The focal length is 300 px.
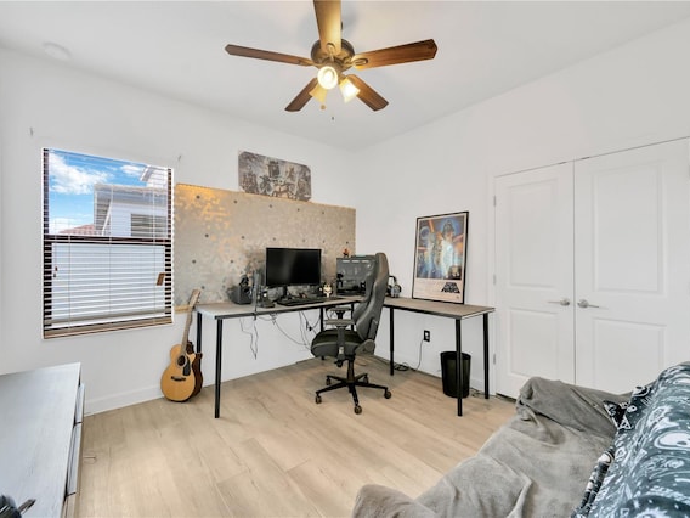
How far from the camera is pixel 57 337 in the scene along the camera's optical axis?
2304 mm

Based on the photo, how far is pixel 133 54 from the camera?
218 centimetres

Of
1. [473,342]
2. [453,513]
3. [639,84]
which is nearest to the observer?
[453,513]

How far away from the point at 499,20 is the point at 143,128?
2869 millimetres

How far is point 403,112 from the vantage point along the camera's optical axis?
3.09 meters

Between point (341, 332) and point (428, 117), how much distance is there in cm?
241

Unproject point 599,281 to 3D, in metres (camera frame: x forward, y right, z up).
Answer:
(2.24, 1.91, -0.17)

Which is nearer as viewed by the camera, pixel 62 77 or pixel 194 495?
pixel 194 495

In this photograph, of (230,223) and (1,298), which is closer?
(1,298)

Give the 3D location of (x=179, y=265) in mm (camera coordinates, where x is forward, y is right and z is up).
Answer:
(2813, -1548, -63)

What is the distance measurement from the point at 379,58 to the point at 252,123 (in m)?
1.94

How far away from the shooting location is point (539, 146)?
100 inches

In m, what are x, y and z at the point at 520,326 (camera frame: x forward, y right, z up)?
(2.65, 1.55, -0.60)

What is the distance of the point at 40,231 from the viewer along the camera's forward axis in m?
2.25

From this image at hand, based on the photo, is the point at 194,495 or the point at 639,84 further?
the point at 639,84

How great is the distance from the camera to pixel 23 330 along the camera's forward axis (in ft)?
7.20

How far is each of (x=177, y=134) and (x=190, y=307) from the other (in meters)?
1.62

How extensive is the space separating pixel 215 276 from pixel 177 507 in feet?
6.24

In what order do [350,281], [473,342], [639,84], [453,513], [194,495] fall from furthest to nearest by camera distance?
[350,281], [473,342], [639,84], [194,495], [453,513]

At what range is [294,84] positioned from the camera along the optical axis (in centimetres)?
256

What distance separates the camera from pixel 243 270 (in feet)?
10.5

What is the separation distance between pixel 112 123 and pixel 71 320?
1.64 meters

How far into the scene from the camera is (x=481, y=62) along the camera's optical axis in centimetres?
229
